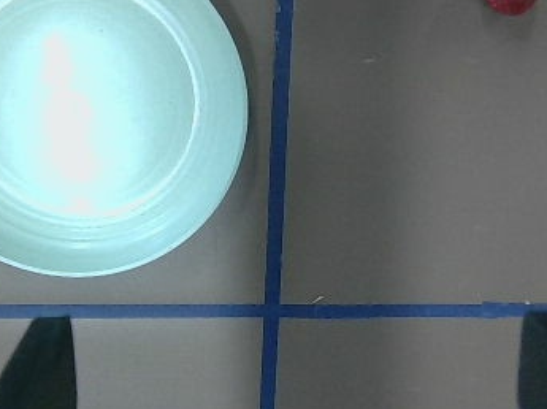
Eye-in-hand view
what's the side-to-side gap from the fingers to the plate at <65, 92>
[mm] 118 mm left
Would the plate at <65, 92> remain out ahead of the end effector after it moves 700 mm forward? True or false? false
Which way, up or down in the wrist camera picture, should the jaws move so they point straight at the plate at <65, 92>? up
